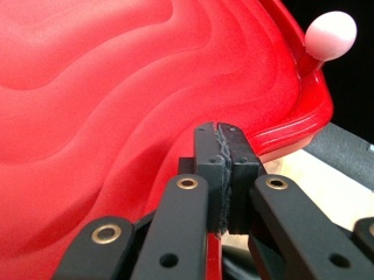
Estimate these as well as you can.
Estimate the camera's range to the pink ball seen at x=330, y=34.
From where the picture was taken, the pink ball seen at x=330, y=34 is about 16.5 centimetres away.
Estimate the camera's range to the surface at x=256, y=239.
From where the picture was taken, the surface at x=256, y=239 is about 7.8 centimetres away.
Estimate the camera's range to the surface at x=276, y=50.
From where the picture was taken, the surface at x=276, y=50 is about 18.7 centimetres away.
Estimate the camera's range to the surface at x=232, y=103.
From where the picture was taken, the surface at x=232, y=103 is about 15.2 centimetres away.
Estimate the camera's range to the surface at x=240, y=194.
From where the picture was taken, the surface at x=240, y=194 is about 8.2 centimetres away.
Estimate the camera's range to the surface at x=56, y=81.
From where the picture was taken, the surface at x=56, y=81 is about 10.4 centimetres away.
